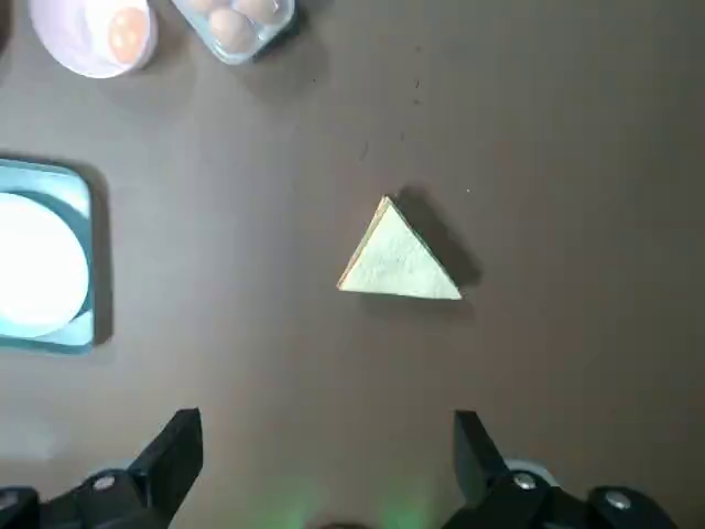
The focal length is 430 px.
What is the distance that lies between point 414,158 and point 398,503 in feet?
1.642

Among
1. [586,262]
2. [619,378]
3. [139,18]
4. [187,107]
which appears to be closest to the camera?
[139,18]

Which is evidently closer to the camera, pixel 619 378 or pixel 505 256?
pixel 505 256

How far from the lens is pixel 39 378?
23.58 inches

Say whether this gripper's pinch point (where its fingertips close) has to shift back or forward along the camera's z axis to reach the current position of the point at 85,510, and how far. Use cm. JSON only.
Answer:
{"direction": "back", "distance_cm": 6.9}

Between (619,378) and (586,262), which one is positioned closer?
(586,262)

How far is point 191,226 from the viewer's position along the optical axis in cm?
53.7

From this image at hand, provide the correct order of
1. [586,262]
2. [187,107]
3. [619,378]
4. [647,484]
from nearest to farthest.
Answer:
[187,107]
[586,262]
[619,378]
[647,484]

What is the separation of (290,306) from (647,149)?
47.3 centimetres

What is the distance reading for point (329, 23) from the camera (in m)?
0.473

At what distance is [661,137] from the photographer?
49.3 centimetres

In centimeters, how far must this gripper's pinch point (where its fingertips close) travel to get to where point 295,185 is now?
40.1

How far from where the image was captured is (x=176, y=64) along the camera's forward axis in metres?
0.489

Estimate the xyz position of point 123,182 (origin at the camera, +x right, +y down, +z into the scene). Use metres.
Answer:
(-0.285, -0.104, 0.525)

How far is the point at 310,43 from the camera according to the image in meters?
0.479

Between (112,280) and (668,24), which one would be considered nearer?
(668,24)

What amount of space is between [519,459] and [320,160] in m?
0.501

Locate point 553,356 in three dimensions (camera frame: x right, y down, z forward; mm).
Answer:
(267, 121, 568)

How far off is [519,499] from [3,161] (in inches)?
25.40

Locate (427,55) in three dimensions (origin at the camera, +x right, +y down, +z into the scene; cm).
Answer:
(8.3, -23.8, 47.9)

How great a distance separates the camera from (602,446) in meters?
0.601

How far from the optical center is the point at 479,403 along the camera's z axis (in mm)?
589

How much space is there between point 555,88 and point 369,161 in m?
0.227

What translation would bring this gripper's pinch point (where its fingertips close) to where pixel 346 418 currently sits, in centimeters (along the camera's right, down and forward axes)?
(-0.2, 16.0, 44.6)

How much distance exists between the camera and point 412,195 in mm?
521

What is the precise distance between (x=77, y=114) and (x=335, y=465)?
1.885 feet

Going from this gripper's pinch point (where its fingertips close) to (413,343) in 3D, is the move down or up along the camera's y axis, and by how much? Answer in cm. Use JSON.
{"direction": "down", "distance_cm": 4.8}
